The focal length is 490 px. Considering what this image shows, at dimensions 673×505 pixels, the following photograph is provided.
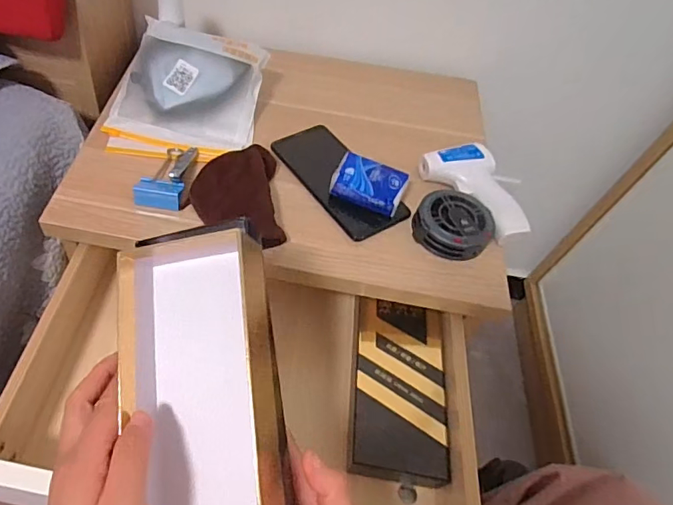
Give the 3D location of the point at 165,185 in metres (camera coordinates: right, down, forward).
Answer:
(-0.190, -0.073, 0.514)

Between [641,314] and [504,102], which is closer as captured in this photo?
[641,314]

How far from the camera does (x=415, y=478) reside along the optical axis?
0.521m

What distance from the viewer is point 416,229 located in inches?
22.07

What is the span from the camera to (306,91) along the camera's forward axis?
69.1 cm

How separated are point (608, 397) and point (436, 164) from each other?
1.740ft

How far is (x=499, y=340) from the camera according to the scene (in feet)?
3.922

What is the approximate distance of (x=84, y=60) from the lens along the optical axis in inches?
22.46

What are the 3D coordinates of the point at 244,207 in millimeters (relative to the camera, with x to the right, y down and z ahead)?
(-102, -48, 512)

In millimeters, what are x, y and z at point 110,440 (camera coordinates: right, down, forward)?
(-132, 109, 263)

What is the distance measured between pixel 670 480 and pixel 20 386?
0.848 meters

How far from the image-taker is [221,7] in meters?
0.706

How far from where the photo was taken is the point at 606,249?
0.910 meters

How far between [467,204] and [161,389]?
38.9 cm

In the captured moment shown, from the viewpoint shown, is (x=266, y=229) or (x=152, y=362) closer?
(x=152, y=362)

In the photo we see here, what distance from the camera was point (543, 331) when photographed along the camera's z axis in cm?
107.1

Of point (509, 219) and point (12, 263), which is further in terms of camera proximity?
point (509, 219)

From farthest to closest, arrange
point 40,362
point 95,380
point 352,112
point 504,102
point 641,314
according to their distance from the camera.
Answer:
point 504,102 → point 641,314 → point 352,112 → point 40,362 → point 95,380

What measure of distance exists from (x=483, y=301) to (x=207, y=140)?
36.4 centimetres

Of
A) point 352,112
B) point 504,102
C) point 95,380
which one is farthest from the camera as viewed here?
point 504,102

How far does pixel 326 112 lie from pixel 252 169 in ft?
0.614

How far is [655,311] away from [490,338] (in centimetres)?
41.8

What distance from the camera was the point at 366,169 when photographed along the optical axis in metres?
0.568
